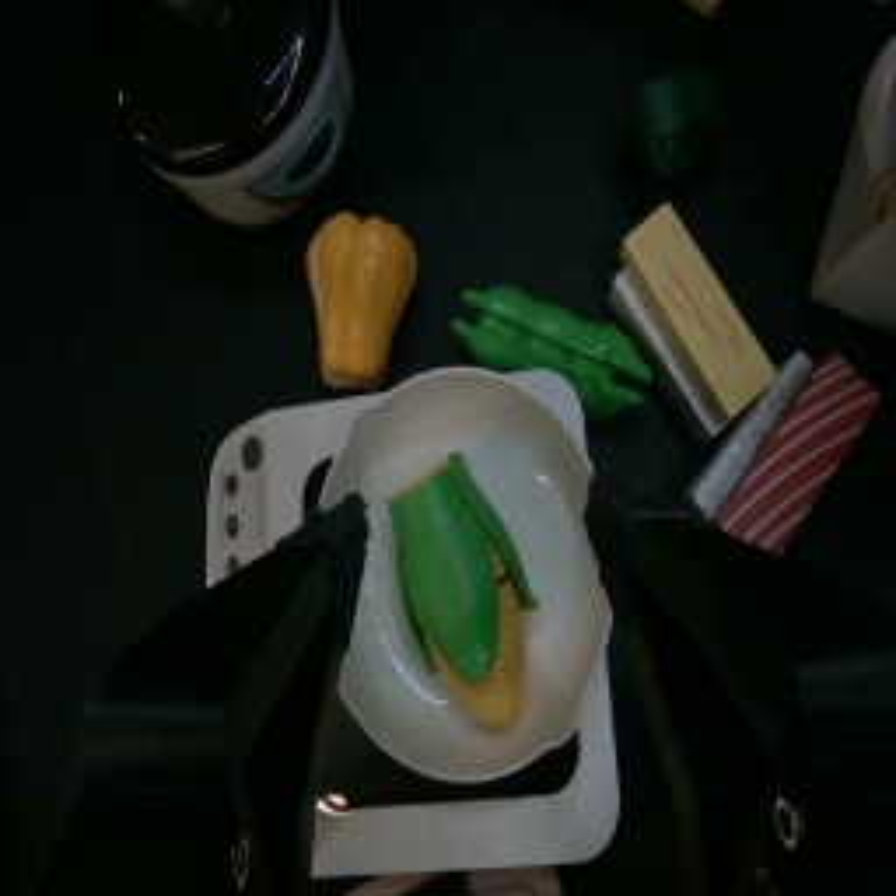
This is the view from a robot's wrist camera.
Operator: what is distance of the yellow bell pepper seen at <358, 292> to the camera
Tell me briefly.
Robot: Looks like 26 centimeters.
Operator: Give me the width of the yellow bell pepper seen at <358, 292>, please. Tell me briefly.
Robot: Just about 4 centimeters.
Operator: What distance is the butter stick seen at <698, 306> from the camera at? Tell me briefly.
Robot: Approximately 24 centimeters.
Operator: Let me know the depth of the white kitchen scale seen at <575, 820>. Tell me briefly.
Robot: Maybe 24 centimeters.
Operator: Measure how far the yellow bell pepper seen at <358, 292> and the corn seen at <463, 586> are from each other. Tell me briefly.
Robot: Around 11 centimeters, point to point.
